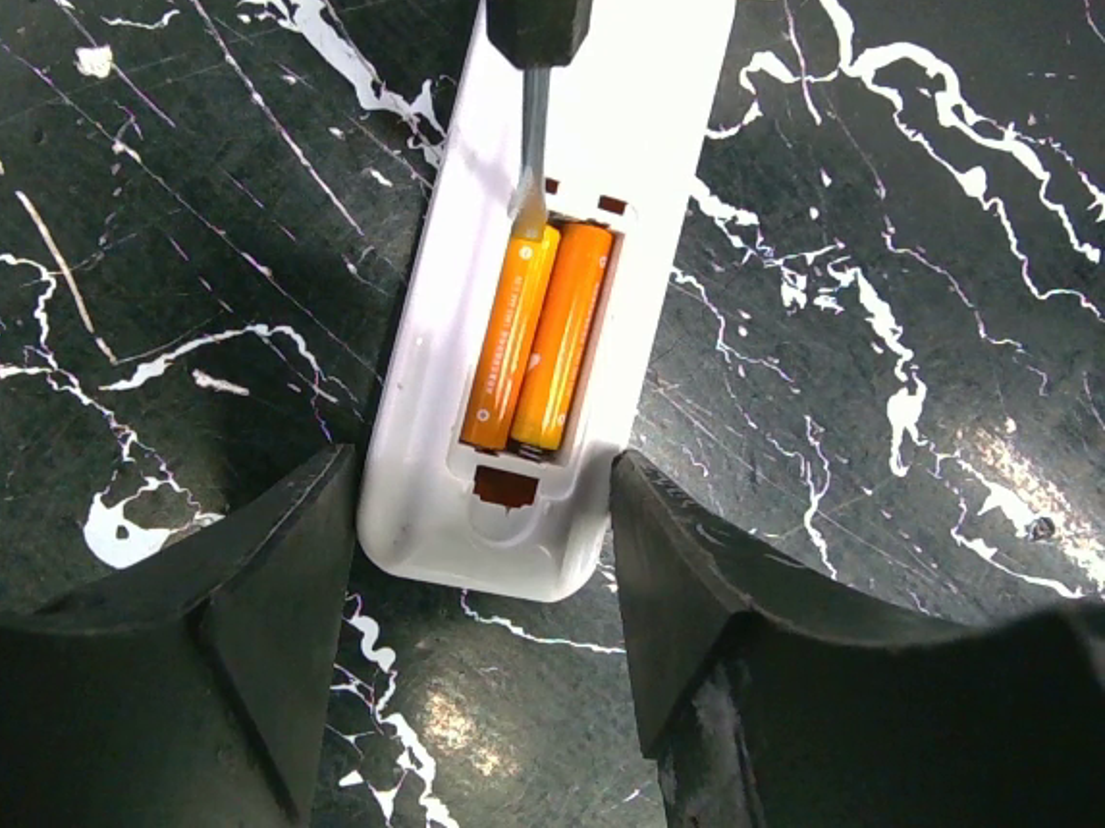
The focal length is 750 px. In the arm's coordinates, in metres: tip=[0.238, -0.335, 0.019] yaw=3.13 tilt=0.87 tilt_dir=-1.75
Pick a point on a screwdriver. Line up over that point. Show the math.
Screwdriver: pixel (539, 8)
Going straight down, the gripper lands at: (481, 469)
Error right in the picture: about -0.004 m
Error up in the picture: about 0.064 m
Picture right, in the arm's axes = (cos(yaw), sin(yaw)) = (cos(3.13), sin(3.13)) = (-1.000, 0.012)
Picture up, in the arm's axes = (-sin(yaw), cos(yaw)) = (-0.012, -1.000)
Move = error right * picture right + error up * picture up = -0.004 * (-1.000, 0.012) + 0.064 * (-0.012, -1.000) = (0.003, -0.064) m
Goal = tip + move = (0.238, -0.335) + (0.003, -0.064) = (0.241, -0.399) m
Distance to move = sqrt(0.003^2 + (-0.064)^2) = 0.064 m
Already lined up (within 0.02 m)? 0.064 >= 0.02, so no
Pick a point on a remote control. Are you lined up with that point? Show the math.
Remote control: pixel (658, 134)
Going straight down, the gripper lands at: (481, 469)
Error right in the picture: about 0.031 m
Error up in the picture: about 0.064 m
Picture right, in the arm's axes = (cos(yaw), sin(yaw)) = (cos(3.13), sin(3.13)) = (-1.000, 0.012)
Picture up, in the arm's axes = (-sin(yaw), cos(yaw)) = (-0.012, -1.000)
Move = error right * picture right + error up * picture up = 0.031 * (-1.000, 0.012) + 0.064 * (-0.012, -1.000) = (-0.032, -0.064) m
Goal = tip + move = (0.238, -0.335) + (-0.032, -0.064) = (0.206, -0.399) m
Distance to move = sqrt((-0.032)^2 + (-0.064)^2) = 0.072 m
Lined up (within 0.02 m)? 0.072 >= 0.02, so no
